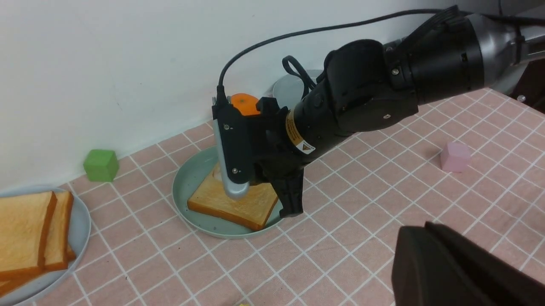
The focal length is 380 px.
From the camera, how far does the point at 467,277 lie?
0.296 ft

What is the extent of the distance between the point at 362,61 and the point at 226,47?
1.287 ft

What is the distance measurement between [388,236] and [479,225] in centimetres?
14.1

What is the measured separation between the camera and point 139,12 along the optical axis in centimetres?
52.2

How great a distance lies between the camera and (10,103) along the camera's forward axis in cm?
47.9

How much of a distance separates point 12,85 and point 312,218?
16.60 inches

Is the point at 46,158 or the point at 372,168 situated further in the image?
the point at 372,168

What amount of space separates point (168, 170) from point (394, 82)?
16.43 inches

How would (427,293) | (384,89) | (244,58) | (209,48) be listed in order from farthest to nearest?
(244,58), (209,48), (384,89), (427,293)

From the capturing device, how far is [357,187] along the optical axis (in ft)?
1.98

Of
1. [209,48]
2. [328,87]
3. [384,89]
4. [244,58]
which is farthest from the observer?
[244,58]

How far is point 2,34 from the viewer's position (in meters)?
0.43

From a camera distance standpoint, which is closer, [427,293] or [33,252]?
[427,293]

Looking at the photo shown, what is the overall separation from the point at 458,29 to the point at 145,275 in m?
0.43

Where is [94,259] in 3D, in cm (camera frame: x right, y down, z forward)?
(-22.9, 12.9, 49.2)

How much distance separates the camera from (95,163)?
0.57 meters

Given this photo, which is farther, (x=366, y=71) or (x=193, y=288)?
(x=193, y=288)

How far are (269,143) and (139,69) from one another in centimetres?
28.8

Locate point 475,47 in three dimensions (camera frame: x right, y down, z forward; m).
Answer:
(0.140, -0.077, 0.271)

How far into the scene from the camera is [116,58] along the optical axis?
1.761ft

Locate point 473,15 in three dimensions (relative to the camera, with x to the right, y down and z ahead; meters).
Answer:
(0.143, -0.103, 0.279)

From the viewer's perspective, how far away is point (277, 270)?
491 mm

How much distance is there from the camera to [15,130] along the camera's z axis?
501 millimetres
